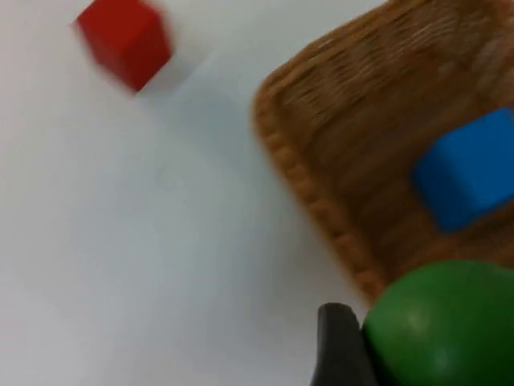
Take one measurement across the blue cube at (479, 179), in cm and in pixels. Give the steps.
Physical span: about 5.1 cm
Endpoints: (452, 131), (495, 208)
Span in pixels = sqrt((495 - 452)^2 + (208 - 131)^2) = 88 px
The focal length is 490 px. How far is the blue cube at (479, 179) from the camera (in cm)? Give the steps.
Depth = focal length * physical span / span in pixels = 490 * 5.1 / 88 = 28.4 cm
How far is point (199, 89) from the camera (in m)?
0.38
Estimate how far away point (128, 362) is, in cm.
31.8
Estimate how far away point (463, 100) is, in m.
0.36
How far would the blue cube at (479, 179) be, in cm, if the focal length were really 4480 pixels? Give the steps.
Depth = focal length * physical span / span in pixels = 4480 * 5.1 / 88 = 259.6 cm
